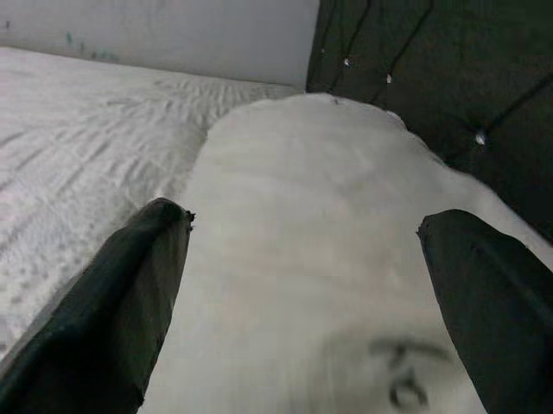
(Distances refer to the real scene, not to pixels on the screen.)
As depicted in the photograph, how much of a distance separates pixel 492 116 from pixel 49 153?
645 mm

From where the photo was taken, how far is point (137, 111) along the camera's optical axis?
2.724ft

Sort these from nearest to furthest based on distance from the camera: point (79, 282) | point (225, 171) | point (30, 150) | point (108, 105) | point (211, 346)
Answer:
point (79, 282) < point (211, 346) < point (225, 171) < point (30, 150) < point (108, 105)

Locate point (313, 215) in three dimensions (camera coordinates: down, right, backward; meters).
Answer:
(0.009, 0.024, -0.237)

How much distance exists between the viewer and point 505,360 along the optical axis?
0.223 ft

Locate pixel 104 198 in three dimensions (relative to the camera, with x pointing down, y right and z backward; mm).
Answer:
(-5, -244, -498)

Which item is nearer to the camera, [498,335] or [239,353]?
[498,335]

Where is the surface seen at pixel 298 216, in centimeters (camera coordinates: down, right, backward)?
(0.9, 1.5, -23.9)

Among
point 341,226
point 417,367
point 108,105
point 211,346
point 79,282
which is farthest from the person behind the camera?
point 108,105

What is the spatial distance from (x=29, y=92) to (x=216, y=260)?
869 mm

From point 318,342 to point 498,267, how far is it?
0.115 meters

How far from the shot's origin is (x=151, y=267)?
7.1cm

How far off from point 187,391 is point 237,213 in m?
0.120

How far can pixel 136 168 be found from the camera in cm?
58.9

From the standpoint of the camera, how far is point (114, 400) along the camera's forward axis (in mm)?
63

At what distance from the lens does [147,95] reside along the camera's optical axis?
95.0 cm

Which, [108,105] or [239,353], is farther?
[108,105]

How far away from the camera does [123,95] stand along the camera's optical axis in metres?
0.919

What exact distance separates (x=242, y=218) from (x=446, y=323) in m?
0.173

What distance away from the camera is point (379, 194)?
0.260 meters

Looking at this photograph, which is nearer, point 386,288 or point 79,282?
point 79,282

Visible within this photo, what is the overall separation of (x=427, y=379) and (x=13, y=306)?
0.350 m

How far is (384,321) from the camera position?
16.8cm
